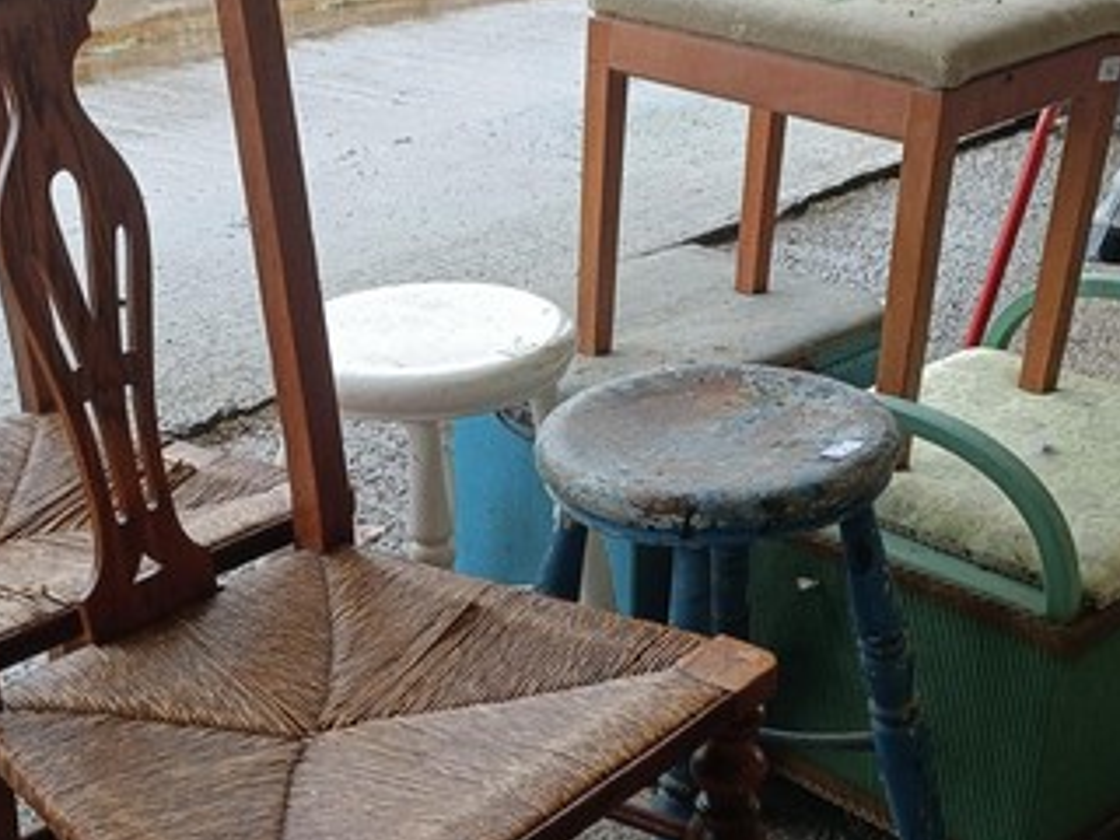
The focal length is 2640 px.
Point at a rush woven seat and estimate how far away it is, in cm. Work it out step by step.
Location: (313, 740)
Opposite edges: (33, 803), (698, 691)
Apparent size = √((698 - 33)² + (803 - 691)²) = 674 px
True size ≈ 44.0 cm
Depth = focal length · true size / apparent size = 2640 · 44.0 / 674 = 172.3 cm
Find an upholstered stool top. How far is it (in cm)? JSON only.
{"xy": [873, 8], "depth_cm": 219.2}
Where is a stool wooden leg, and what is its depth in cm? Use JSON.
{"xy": [677, 810], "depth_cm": 197.6}
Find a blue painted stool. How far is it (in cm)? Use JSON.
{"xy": [705, 526], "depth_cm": 185.4}
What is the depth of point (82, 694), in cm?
178.1
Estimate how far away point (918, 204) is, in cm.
214.4
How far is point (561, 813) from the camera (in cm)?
164.5
